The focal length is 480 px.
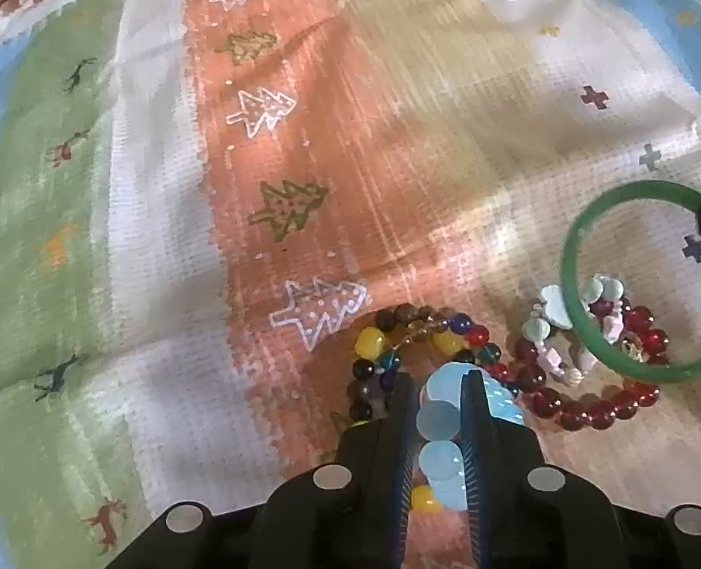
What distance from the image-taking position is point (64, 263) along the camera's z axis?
0.241 m

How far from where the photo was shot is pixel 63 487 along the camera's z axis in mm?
193

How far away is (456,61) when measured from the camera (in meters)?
0.261

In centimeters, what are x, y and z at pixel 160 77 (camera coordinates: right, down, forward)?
(-13.4, -13.7, 28.6)

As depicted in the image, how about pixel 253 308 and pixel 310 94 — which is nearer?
pixel 253 308

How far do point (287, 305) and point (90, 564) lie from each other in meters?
0.167

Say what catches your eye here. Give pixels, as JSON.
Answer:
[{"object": "pale-blue beaded bracelet", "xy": [441, 432]}]

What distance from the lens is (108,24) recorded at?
32.6 centimetres

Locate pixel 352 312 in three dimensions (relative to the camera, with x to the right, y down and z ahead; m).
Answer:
(0.001, 0.012, 0.206)

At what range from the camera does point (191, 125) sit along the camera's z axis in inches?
10.48

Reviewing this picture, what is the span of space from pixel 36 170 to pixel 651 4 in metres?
0.478

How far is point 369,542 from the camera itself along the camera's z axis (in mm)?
67

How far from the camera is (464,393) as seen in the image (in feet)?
0.356

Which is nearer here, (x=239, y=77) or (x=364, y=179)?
(x=364, y=179)

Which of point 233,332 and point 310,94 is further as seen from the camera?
point 310,94

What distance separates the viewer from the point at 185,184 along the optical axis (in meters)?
0.252

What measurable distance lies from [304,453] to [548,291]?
12.4 cm

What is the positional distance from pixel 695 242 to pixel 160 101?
328 mm
